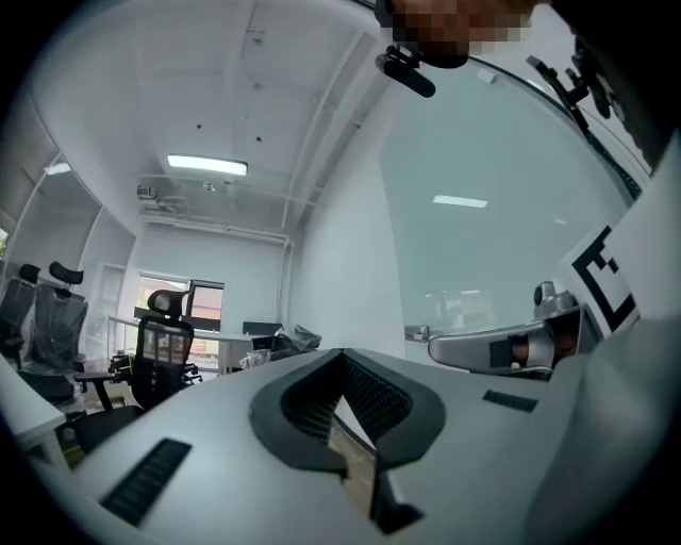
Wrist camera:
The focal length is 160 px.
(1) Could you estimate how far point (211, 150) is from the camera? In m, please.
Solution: Looks like 1.95 metres.
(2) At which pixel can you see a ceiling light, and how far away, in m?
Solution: (209, 165), 1.55 metres
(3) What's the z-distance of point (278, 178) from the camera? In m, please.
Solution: 2.77 metres or so.
